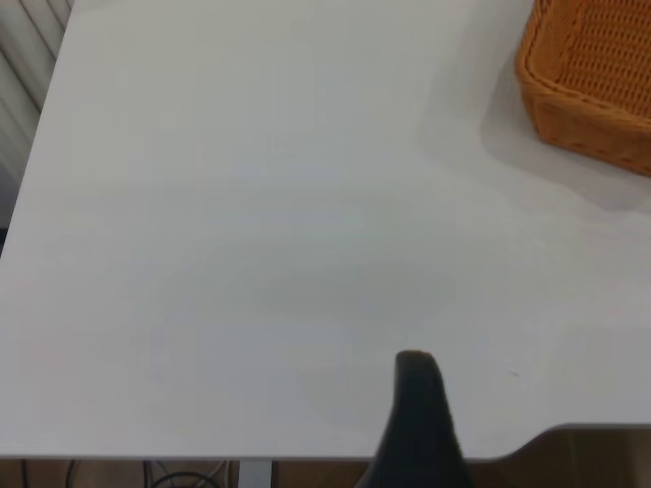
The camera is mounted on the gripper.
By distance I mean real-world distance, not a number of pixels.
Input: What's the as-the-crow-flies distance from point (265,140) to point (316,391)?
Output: Approximately 24.2 centimeters.
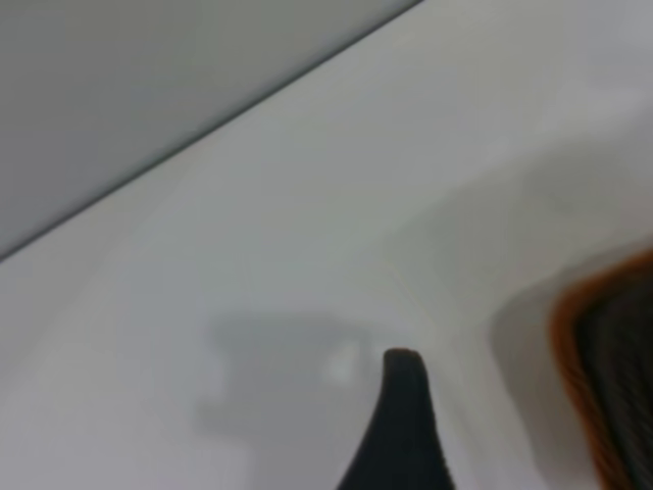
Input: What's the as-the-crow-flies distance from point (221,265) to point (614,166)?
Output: Approximately 32.9 centimeters.
